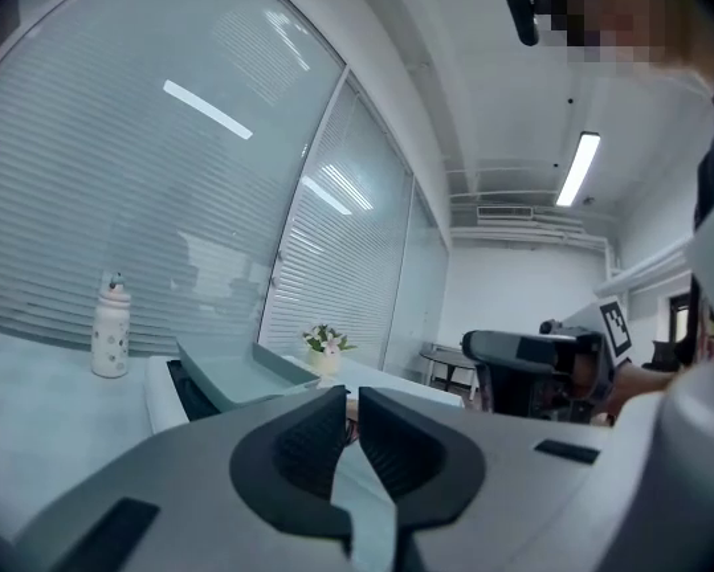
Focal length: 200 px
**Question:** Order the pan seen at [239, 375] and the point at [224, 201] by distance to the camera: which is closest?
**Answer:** The pan seen at [239, 375] is closest.

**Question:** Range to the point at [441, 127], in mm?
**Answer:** Approximately 2184 mm.

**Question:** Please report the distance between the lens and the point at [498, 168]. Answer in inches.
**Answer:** That's 92.2 in.

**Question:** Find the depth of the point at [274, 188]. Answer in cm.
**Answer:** Close to 65.6 cm.

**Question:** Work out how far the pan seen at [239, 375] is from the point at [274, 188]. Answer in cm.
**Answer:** ~62.8 cm

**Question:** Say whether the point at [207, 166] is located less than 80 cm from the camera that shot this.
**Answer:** Yes.

